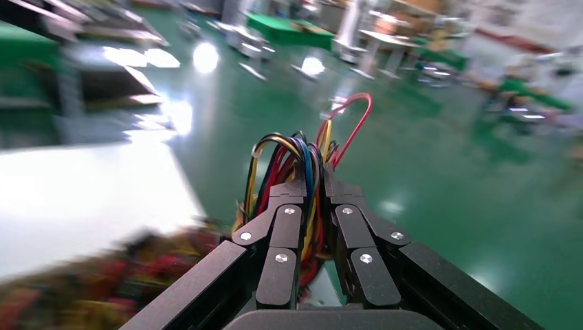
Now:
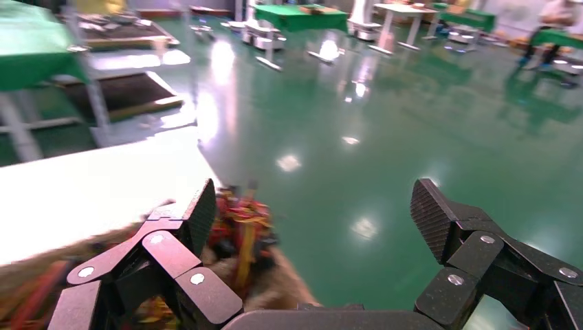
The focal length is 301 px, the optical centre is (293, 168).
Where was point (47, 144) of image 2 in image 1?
[2, 125]
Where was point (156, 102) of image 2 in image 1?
[132, 98]
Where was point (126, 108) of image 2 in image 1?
[99, 100]
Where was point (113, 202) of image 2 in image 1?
[75, 206]
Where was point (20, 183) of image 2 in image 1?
out of view
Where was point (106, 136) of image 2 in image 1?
[74, 129]
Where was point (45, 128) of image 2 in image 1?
[1, 108]
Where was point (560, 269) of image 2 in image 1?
on the gripper
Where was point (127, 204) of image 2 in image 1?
[91, 210]
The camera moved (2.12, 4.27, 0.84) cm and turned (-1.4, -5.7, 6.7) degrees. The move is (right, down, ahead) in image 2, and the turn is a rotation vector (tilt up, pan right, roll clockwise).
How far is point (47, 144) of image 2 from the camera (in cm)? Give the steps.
Match in image 1: (2, 125)
Lens distortion: small
With the camera's turn undone = (2, 125) rotated by (1.4, 5.7, -6.7) degrees = (51, 151)
Disparity in y = 151 - 144 = 7 px, too small to triangulate
Estimated depth ≈ 170.3 cm
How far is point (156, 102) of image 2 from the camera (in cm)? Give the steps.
Match in image 1: (132, 98)
Lens distortion: small
With the camera's turn undone = (132, 98) rotated by (1.4, 5.7, -6.7) degrees = (161, 111)
Disparity in y = 111 - 102 = 9 px, too small to triangulate
Estimated depth ≈ 151.8 cm
